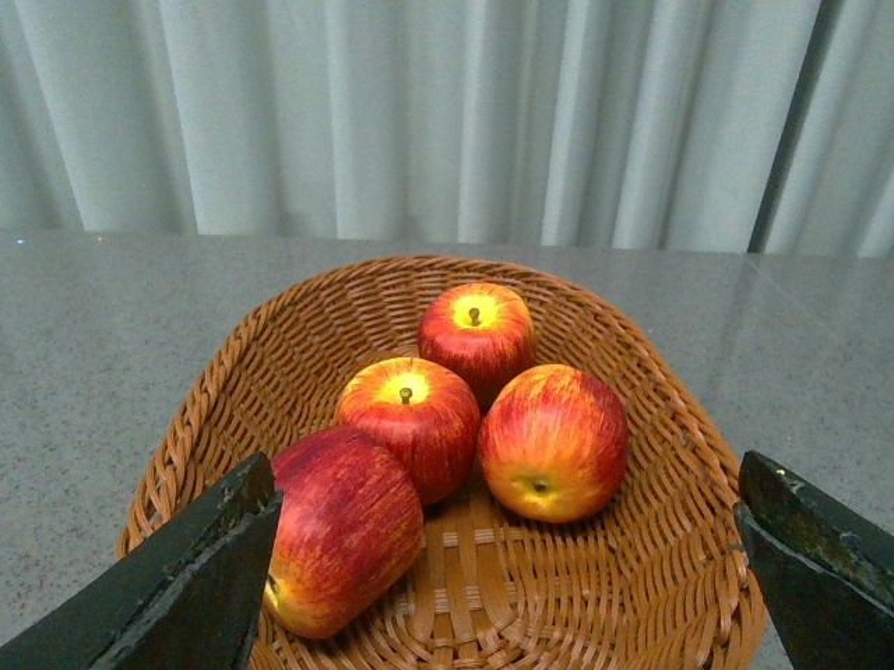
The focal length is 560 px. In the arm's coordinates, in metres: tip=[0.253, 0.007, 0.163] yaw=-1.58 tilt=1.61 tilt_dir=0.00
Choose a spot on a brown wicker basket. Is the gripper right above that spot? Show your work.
Brown wicker basket: pixel (613, 600)
Where the gripper would land: below the image
Gap right in the image ≈ 0.064 m
Gap up in the image ≈ 0.075 m
Image right, in the arm's axes = (cos(yaw), sin(yaw)) = (cos(-1.58), sin(-1.58)) = (-0.009, -1.000)
Image up, in the arm's axes = (-sin(yaw), cos(yaw)) = (1.000, -0.009)
Move = gap right × image right + gap up × image up = 0.064 × (-0.009, -1.000) + 0.075 × (1.000, -0.009) = (0.074, -0.065) m
Goal = tip + move = (0.253, 0.007) + (0.074, -0.065) = (0.327, -0.058) m
Distance to move = √(0.074² + (-0.065)²) = 0.098 m
Lined up (within 0.02 m)? 0.098 ≥ 0.02, so no
